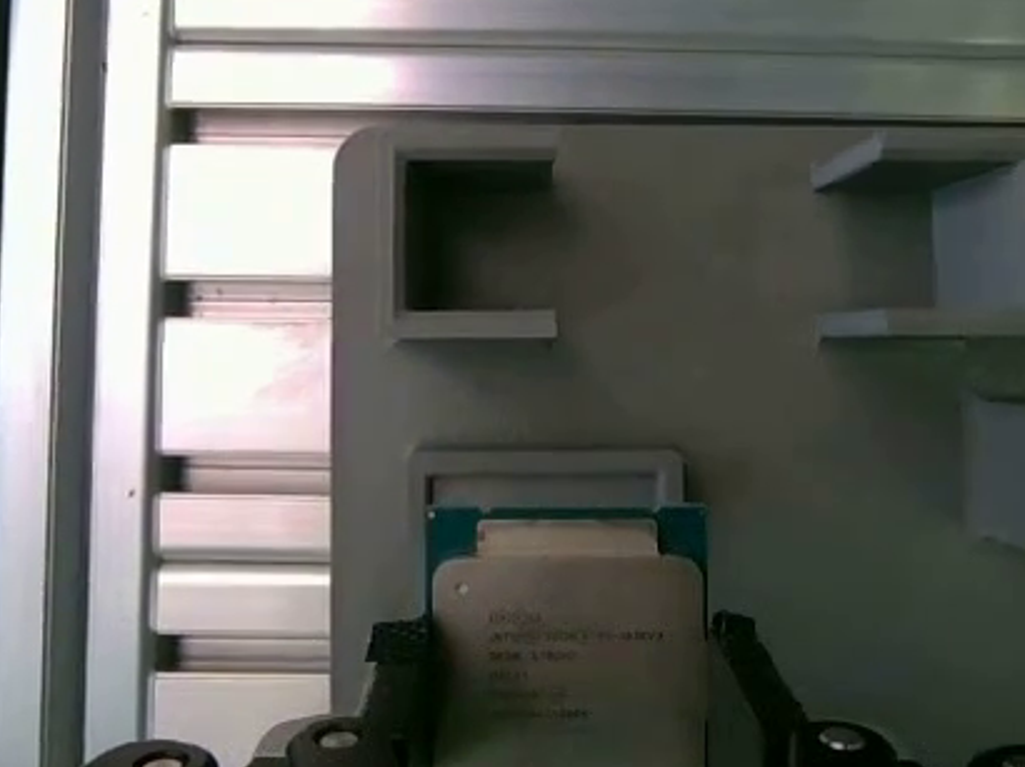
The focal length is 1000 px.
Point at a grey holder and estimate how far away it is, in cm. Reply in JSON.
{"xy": [988, 186], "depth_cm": 19.8}
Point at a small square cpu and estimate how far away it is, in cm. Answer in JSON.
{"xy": [571, 610], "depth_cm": 15.3}
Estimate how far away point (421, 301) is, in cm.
20.8
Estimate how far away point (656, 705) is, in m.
0.151
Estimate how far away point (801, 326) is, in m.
0.221
